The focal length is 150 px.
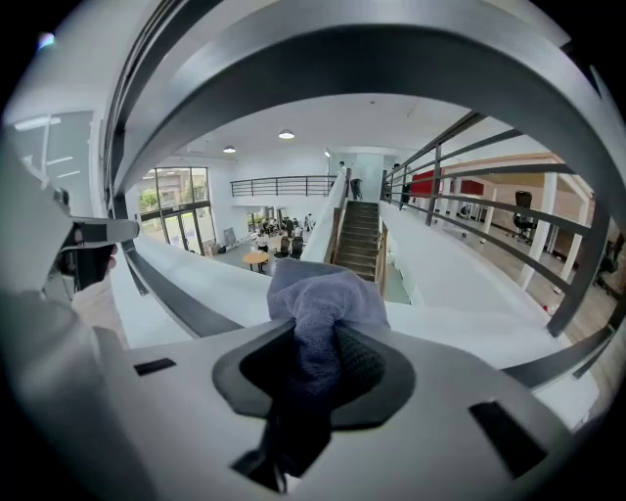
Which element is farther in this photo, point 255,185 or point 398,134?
point 255,185

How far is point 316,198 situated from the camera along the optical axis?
6.205m

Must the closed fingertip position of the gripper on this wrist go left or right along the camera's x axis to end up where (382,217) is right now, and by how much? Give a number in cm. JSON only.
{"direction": "right", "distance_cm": 201.5}

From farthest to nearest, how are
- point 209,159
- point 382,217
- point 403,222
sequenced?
point 209,159 → point 382,217 → point 403,222

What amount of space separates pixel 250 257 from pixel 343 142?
5.738 metres

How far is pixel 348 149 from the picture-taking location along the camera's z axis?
6193 mm

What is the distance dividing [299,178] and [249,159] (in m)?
3.118

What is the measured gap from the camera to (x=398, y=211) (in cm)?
250.8

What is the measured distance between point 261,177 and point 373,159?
561.9 cm

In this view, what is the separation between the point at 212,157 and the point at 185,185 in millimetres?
1888

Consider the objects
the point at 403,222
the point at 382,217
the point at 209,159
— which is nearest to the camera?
the point at 403,222

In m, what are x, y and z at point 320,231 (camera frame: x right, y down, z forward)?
(0.121, -0.326, 3.016)

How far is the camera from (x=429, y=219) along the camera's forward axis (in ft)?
4.199

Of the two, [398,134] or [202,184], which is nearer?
[398,134]

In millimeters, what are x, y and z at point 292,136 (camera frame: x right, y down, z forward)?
(-747, -3845, 4402)

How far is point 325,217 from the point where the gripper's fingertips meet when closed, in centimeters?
326.5

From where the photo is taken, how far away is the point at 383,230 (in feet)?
12.678

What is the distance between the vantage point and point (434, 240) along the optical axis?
3.371ft

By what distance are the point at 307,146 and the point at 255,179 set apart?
3.030 metres

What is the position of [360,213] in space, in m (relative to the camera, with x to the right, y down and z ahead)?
(1.671, -1.217, 5.171)

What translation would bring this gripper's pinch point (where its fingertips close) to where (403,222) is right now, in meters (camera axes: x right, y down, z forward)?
(1.339, -0.422, 1.897)

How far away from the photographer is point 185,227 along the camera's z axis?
18.398ft

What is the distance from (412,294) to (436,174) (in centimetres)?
427.2

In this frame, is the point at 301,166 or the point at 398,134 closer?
the point at 398,134

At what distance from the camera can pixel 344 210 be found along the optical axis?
5.406m

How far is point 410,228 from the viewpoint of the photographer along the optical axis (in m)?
1.665
